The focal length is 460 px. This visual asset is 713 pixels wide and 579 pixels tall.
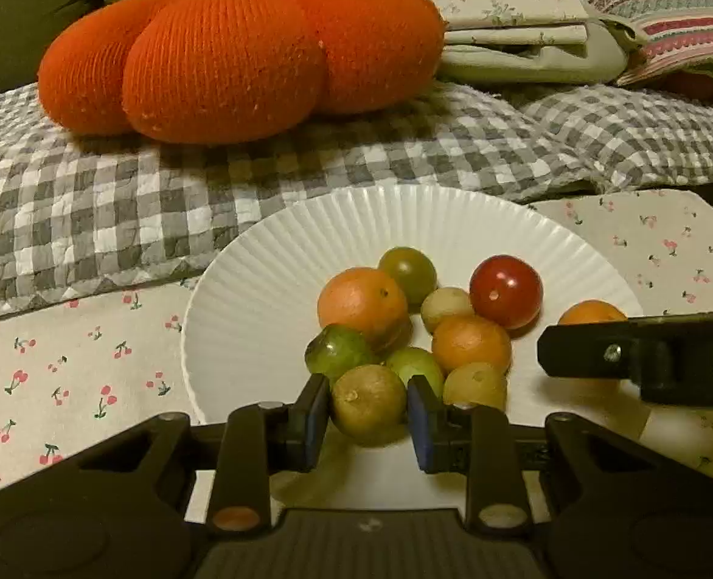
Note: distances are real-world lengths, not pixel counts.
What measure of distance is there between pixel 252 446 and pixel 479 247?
20.1 centimetres

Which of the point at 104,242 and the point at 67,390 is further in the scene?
the point at 104,242

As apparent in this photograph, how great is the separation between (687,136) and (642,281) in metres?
0.274

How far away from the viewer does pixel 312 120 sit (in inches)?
12.64

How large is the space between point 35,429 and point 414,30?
34.3 cm

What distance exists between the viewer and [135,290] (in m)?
0.256

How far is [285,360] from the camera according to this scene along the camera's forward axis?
0.201 m

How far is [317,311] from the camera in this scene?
0.213 m

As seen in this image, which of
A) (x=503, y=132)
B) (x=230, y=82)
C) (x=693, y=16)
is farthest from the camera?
(x=693, y=16)

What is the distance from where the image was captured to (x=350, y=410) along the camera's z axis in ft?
0.483

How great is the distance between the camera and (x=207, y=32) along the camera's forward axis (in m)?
0.230

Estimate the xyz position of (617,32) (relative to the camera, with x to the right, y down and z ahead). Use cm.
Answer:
(31.4, -30.9, 41.6)

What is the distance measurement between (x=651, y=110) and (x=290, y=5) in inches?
16.72

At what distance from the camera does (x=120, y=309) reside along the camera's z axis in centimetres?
24.4

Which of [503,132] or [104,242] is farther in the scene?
[503,132]

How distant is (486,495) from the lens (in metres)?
0.068

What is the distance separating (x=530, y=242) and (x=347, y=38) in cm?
17.2

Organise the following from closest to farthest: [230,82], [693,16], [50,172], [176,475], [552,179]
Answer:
[176,475]
[230,82]
[50,172]
[552,179]
[693,16]

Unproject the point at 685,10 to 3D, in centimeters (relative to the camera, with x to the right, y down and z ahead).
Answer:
(44.6, -37.8, 40.6)

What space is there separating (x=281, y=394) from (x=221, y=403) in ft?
0.097

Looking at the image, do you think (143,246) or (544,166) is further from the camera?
(544,166)

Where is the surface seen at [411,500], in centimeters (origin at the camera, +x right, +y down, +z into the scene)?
(1.8, 7.1, 14.0)

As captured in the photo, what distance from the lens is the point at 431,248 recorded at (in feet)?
0.850
